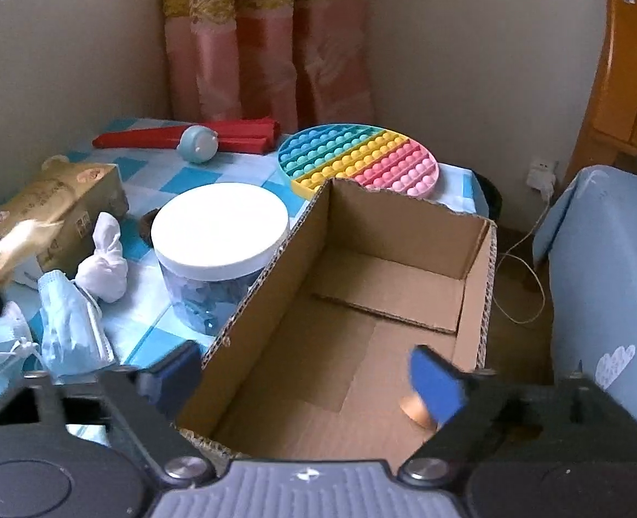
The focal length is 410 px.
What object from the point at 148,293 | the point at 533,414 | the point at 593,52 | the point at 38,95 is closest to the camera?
the point at 533,414

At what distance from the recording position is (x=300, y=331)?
11.19 inches

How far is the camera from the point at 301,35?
2.346 feet

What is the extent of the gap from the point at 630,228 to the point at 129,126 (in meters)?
0.91

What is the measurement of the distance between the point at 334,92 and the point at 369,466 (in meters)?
0.94

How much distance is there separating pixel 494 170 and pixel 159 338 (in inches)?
43.55

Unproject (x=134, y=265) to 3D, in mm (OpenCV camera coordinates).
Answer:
(-162, 6, 334)

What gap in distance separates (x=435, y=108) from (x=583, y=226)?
0.53 m

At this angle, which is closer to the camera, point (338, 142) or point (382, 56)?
point (338, 142)

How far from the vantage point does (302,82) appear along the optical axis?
76.3 cm

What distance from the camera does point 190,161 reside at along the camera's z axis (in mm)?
465

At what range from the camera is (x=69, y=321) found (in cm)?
24.4

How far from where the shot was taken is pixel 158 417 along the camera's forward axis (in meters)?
0.08

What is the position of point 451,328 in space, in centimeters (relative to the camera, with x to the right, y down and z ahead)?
(9.8, 5.1, 28.6)

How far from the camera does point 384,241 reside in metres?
0.33

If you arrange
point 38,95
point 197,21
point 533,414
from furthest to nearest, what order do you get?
point 197,21 → point 38,95 → point 533,414

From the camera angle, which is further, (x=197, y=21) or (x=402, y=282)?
(x=197, y=21)

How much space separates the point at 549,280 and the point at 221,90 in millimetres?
875

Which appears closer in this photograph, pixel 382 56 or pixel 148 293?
pixel 148 293

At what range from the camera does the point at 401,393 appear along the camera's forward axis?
0.817 feet

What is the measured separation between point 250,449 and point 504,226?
47.38 inches

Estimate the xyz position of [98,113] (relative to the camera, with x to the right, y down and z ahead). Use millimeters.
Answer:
(-346, -229, 548)

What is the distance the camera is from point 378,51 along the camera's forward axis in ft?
3.31
